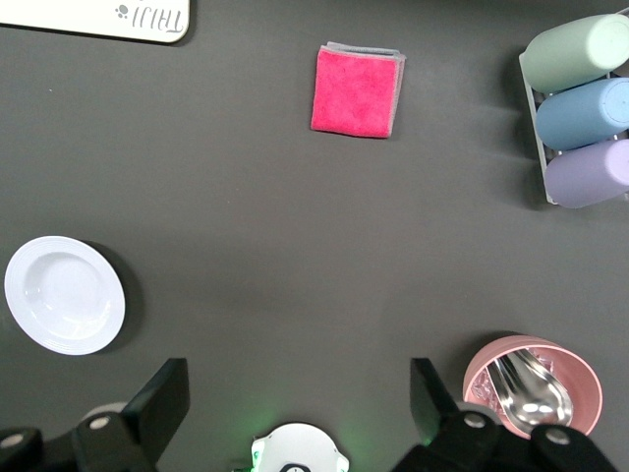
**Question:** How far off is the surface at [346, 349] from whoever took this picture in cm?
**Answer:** 66.6

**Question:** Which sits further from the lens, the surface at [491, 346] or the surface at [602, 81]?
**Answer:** surface at [491, 346]

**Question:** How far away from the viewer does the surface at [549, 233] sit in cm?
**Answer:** 58.7

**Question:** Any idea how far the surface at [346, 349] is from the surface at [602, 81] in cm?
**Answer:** 51.8

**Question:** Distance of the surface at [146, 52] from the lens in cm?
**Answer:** 58.0

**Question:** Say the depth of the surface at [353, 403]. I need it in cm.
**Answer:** 68.9

